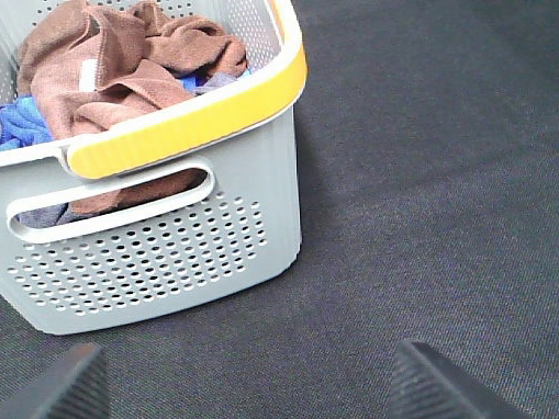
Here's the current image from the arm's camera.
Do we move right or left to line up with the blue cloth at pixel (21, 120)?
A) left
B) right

A

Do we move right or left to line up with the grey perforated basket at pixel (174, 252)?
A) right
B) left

B

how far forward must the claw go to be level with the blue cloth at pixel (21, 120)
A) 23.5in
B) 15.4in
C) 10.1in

B

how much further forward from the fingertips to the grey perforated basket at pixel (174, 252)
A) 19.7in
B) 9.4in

B

